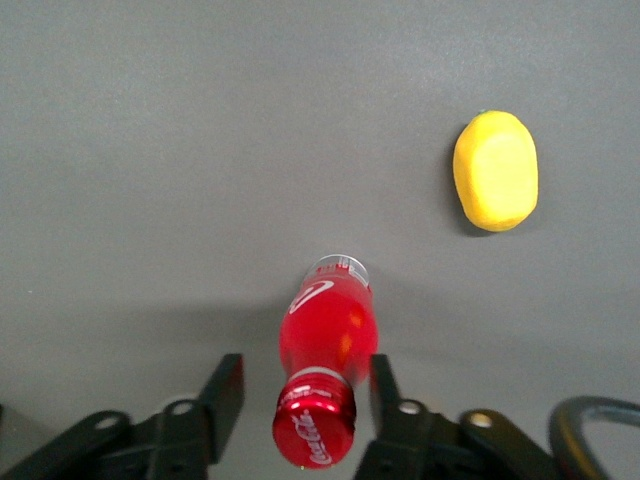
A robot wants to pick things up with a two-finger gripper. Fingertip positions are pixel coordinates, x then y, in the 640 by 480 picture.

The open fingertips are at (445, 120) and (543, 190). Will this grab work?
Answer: Yes

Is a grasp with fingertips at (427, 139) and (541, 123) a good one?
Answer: Yes

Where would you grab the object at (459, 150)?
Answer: [[428, 176], [545, 177]]

